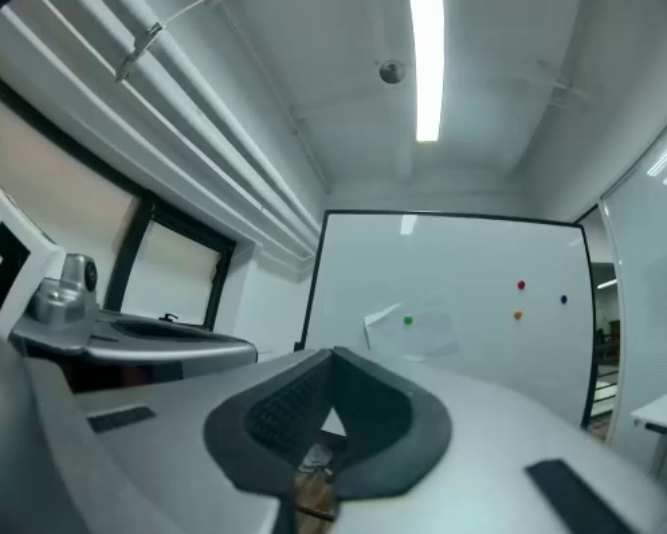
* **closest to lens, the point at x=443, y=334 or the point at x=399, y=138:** point at x=443, y=334
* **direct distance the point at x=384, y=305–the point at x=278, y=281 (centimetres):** 169.6
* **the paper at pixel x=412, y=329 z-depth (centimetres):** 66.5
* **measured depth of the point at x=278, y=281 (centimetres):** 221.4
